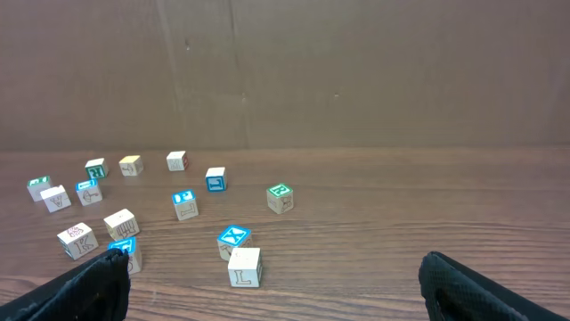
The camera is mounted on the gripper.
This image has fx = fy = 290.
Relative to the gripper, the blue-faced cube at (234,237) is on the left.
The pale wooden cube at (77,240) is located 375 mm from the end effector's fingertips.
To be level with the blue-faced cube at (234,237), the gripper must still advance 197 mm.
